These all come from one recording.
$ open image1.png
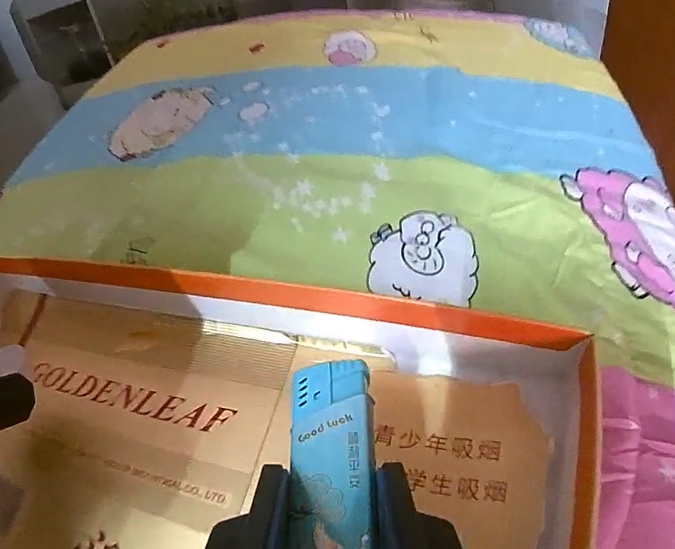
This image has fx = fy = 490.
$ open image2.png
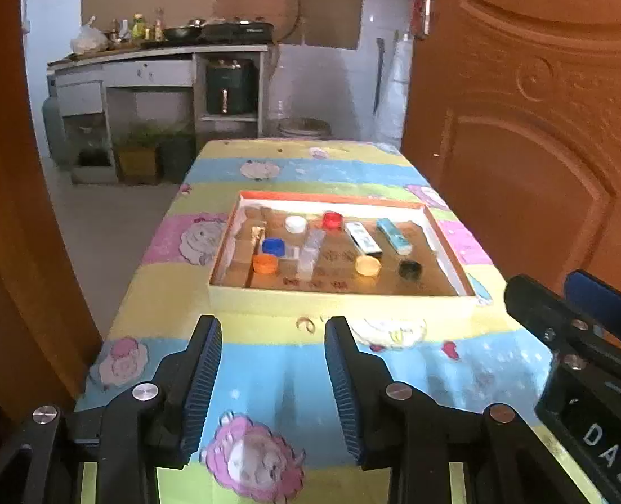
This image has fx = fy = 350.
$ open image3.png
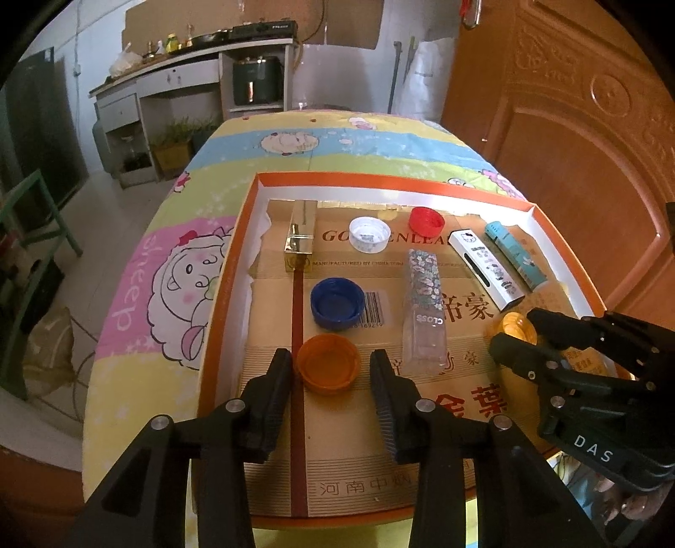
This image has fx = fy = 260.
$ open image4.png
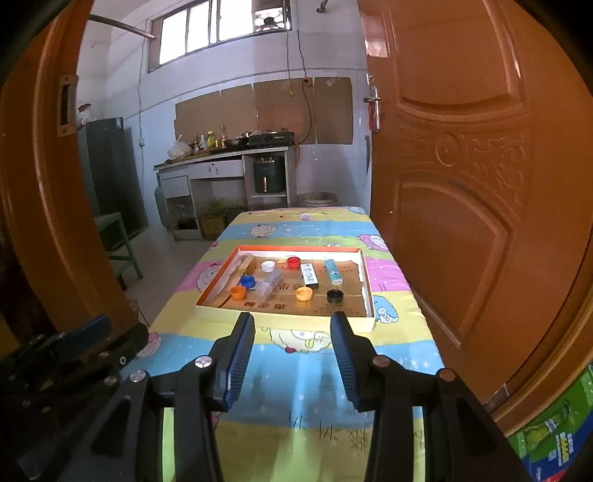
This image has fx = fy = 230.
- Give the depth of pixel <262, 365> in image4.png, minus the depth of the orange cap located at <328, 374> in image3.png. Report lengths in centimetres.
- 17.6 cm
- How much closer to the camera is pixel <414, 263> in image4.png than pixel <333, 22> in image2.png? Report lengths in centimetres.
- 100.9 cm
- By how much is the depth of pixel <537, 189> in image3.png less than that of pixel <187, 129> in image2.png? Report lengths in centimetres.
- 132.3 cm
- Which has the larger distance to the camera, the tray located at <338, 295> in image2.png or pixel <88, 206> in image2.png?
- Pixel <88, 206> in image2.png
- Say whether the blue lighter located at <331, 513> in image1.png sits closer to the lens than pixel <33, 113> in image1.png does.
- Yes
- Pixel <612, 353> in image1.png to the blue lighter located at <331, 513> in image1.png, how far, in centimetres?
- 14.1 cm
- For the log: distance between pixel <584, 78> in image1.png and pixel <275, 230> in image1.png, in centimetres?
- 29.0 cm
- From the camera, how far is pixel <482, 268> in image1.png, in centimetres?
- 21.7 cm
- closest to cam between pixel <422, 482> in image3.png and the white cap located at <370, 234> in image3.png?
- Pixel <422, 482> in image3.png
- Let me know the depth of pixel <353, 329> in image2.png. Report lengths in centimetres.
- 36.0 cm
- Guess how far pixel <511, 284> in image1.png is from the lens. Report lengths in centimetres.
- 20.9 cm
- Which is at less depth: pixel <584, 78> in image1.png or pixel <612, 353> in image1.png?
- Pixel <612, 353> in image1.png
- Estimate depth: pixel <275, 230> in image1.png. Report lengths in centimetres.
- 24.6 cm
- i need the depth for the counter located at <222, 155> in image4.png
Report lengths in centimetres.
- 150.5 cm
